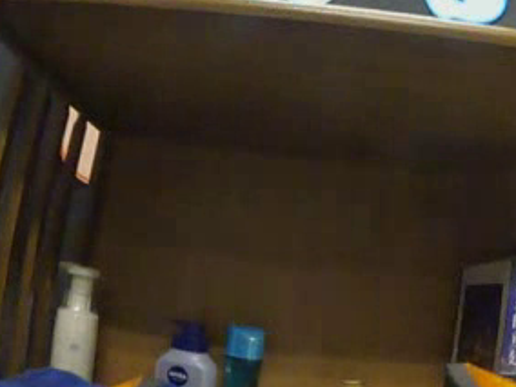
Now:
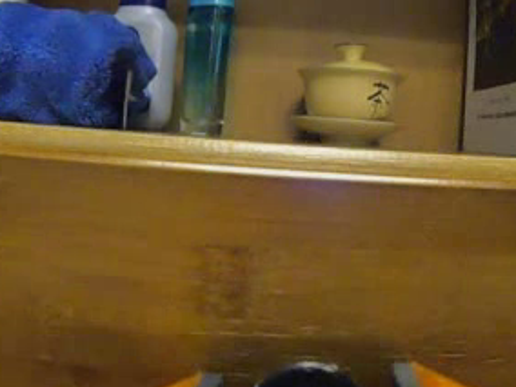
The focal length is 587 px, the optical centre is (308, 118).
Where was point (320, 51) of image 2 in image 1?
[330, 374]
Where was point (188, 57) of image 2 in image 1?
out of view
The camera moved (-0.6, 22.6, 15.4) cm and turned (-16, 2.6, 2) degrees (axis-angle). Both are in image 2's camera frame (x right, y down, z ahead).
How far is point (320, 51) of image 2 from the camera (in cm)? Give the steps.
In image 1: (330, 374)
Lens distortion: too large to triangulate
Depth: about 54.7 cm
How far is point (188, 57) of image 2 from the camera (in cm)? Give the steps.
In image 1: out of view, so can't triangulate
Depth: about 48.8 cm
